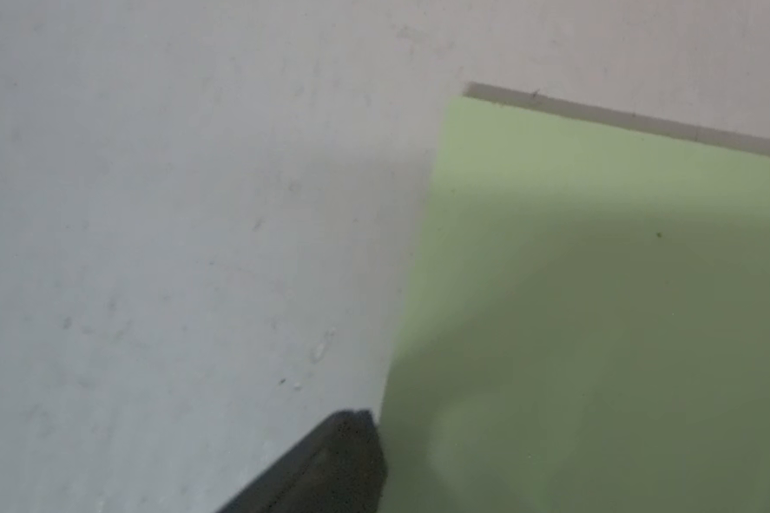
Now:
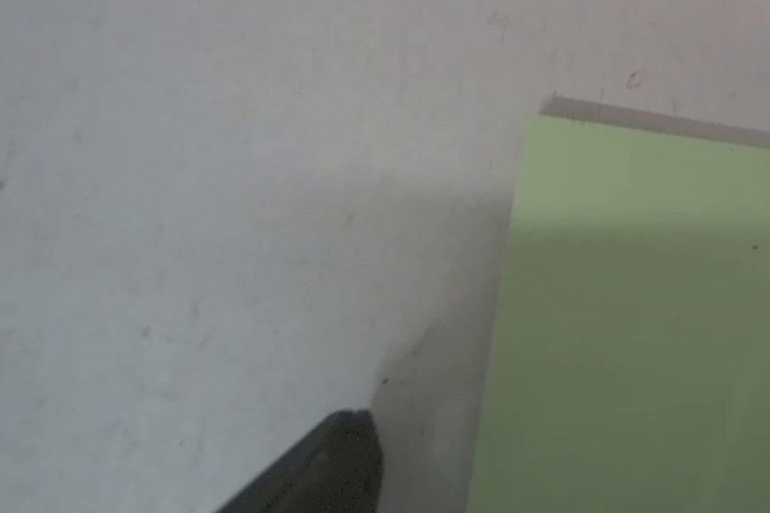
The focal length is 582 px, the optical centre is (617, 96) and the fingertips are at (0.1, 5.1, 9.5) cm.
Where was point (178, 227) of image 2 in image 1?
[103, 223]
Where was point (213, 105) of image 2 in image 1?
[141, 107]
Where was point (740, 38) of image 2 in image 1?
[646, 55]
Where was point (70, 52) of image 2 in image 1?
[12, 54]
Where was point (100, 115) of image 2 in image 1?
[36, 114]
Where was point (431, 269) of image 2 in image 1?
[334, 274]
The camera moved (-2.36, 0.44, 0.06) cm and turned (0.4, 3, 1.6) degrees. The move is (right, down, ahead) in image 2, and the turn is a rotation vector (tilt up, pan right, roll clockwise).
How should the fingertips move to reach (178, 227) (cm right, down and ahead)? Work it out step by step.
Match in image 1: (103, 223)
Lens distortion: small
With the camera's turn undone = (103, 223) rotated by (-0.4, -3, -1.6) degrees = (49, 249)
Parallax in x = 49 - 178 = -129 px
Pixels from centre = 49 - 617 = -568 px
Depth = (focal length × move right - pixels from centre × move ahead) / parallax = (582 × (-2.36) - (-568) × 0.06) / (-129) = (-1373.52 - (-34.08)) / (-129) = -1339.44 / (-129) = 10.4 cm
Right of the camera ≈ -7.9 cm
Down from the camera ≈ 2.2 cm
From the fingertips = (right, down, depth) - fingertips = (-7.9, 2.2, 10.4) - (0.1, 5.1, 9.5) = (-8.0, -2.9, 0.9) cm
Between the fingers? no
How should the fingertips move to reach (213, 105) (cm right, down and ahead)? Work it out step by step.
Match in image 1: (141, 107)
Lens distortion: small
With the camera's turn undone = (141, 107) rotated by (-0.4, -3, -1.6) degrees = (88, 126)
Parallax in x = 88 - 213 = -125 px
Pixels from centre = 88 - 617 = -529 px
Depth = (focal length × move right - pixels from centre × move ahead) / parallax = (582 × (-2.36) - (-529) × 0.06) / (-125) = (-1373.52 - (-31.74)) / (-125) = -1341.78 / (-125) = 10.7 cm
Right of the camera = (x - centre x) × depth / focal length = (213 - 617) × 10.7 / 582 = -7.4 cm
Down from the camera = (y - centre y) × depth / focal length = (105 - 96) × 10.7 / 582 = 0.2 cm
From the fingertips = (right, down, depth) - fingertips = (-7.4, 0.2, 10.7) - (0.1, 5.1, 9.5) = (-7.5, -4.9, 1.2) cm
Between the fingers? no
